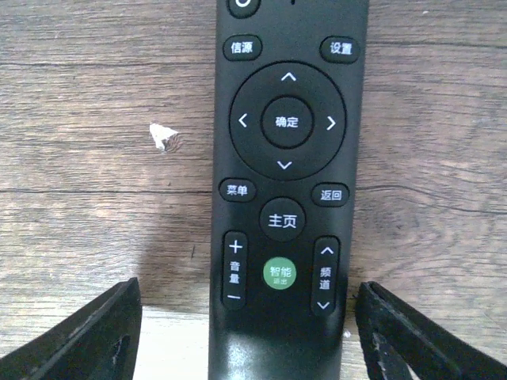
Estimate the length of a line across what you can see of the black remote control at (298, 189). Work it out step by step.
True size ~ 3.7 cm
Opposite edges: (213, 188), (354, 191)
Size in the image = sqrt((354 - 213)**2 + (191 - 188)**2) = 141 px
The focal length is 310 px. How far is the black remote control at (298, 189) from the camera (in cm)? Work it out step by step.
Depth = focal length * true size / size in the image = 310 * 3.7 / 141 = 8.1 cm
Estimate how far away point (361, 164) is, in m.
0.094
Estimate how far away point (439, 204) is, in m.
0.093
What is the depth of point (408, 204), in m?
0.094
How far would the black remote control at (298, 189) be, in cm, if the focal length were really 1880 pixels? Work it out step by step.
Depth = focal length * true size / size in the image = 1880 * 3.7 / 141 = 49.3 cm
